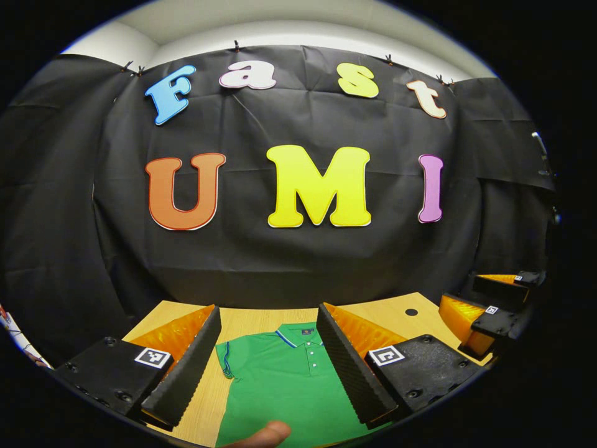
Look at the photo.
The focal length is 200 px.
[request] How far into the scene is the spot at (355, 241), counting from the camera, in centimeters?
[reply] 65.6 cm.
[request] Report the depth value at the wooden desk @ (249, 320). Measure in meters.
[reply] 0.562 m.
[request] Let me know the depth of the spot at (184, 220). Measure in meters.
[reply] 0.591 m.
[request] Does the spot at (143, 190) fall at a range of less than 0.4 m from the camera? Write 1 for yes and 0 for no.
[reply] 0
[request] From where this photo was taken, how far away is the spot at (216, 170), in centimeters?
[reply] 60.8 cm.
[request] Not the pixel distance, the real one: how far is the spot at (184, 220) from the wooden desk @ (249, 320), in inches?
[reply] 17.3 in.
